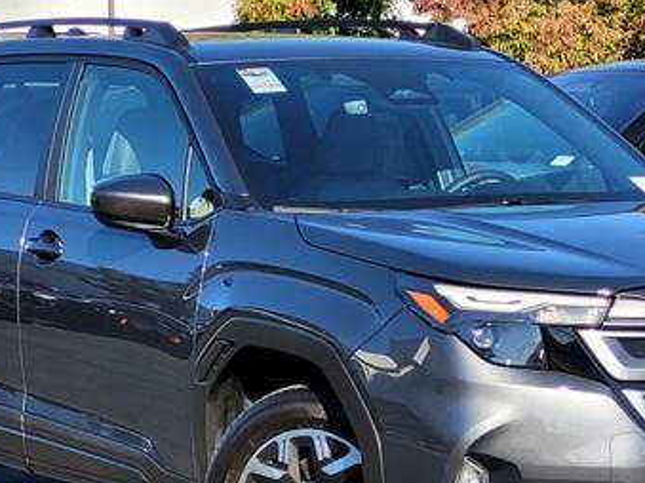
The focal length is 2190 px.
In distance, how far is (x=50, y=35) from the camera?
820 cm

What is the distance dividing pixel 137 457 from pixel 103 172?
41.3 inches

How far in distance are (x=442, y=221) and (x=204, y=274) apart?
2.45 feet

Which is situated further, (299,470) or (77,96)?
(77,96)

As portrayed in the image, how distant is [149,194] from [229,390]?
650 millimetres

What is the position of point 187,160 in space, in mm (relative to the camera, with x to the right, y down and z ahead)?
(-428, -256, 6986)

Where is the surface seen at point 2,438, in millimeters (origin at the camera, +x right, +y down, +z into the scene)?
(-1112, 686, 7658)

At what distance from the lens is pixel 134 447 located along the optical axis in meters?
6.95

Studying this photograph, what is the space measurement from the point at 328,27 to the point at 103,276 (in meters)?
1.70

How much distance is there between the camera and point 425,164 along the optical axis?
708 cm

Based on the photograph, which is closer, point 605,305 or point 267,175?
point 605,305

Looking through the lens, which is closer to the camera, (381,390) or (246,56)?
(381,390)

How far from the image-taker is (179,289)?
264 inches

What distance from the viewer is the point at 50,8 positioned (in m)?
72.9

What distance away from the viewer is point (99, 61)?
7595 millimetres

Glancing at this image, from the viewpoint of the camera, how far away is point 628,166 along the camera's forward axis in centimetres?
747

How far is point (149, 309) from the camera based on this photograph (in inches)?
268

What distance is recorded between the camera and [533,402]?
18.6 feet

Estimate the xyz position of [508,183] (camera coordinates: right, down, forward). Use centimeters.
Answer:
(60, -19, 707)

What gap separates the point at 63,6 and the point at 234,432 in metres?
68.3

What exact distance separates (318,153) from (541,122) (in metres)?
1.00
